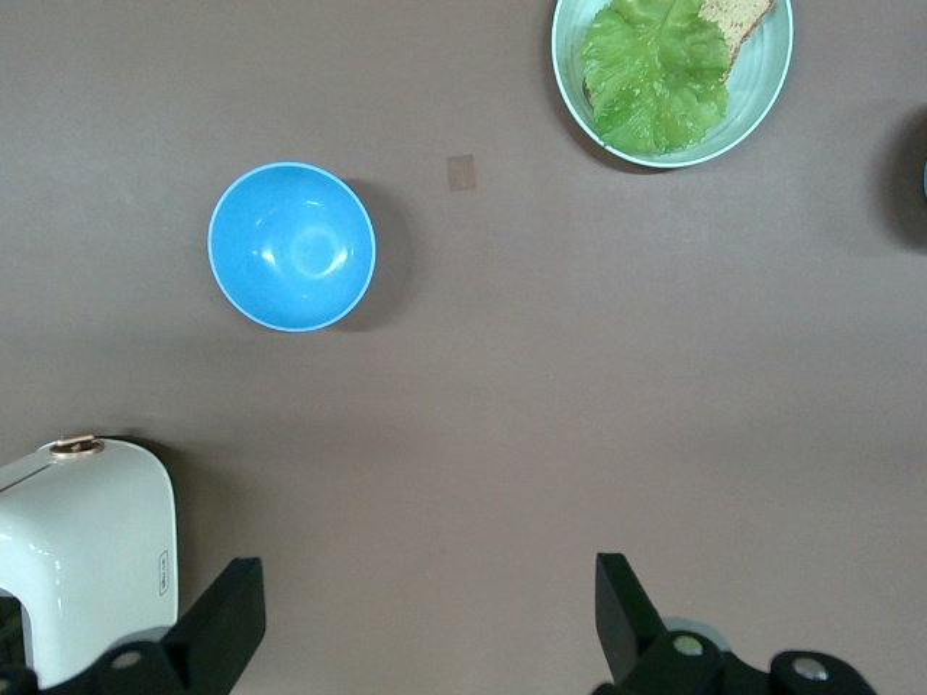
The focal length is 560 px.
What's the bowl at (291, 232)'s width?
13.3 cm.
